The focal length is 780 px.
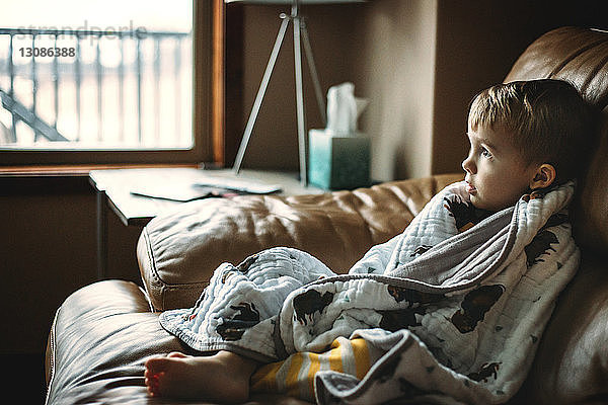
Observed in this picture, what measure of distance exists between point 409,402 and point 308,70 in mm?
1914

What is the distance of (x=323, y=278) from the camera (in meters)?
1.27

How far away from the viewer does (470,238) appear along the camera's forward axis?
1287 mm

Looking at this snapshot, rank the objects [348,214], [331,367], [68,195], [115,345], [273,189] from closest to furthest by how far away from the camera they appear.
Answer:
1. [331,367]
2. [115,345]
3. [348,214]
4. [273,189]
5. [68,195]

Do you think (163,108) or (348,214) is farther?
(163,108)

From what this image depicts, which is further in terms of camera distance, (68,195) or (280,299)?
(68,195)

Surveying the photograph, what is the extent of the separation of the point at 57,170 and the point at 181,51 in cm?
62

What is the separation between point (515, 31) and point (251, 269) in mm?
1269

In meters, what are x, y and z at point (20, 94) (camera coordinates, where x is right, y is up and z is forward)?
(-0.97, 0.37, 2.68)

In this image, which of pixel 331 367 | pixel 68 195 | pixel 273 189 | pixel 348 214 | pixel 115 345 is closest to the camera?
pixel 331 367

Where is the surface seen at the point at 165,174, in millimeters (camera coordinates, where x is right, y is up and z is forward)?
(-434, 87, 2451)

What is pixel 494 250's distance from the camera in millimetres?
1232

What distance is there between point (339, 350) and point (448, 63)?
4.25 ft

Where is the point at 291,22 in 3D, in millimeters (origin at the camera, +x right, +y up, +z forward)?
(-44, 631, 2742)

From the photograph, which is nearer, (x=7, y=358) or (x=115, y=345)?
(x=115, y=345)

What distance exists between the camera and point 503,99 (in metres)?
1.29

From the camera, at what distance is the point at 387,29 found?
2482 millimetres

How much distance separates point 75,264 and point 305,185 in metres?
0.85

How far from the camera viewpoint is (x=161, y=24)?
109 inches

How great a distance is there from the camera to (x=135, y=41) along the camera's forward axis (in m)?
2.77

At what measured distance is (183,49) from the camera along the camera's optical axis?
2.82 meters

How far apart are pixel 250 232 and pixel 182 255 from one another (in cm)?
16

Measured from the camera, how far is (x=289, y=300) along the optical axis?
123 cm
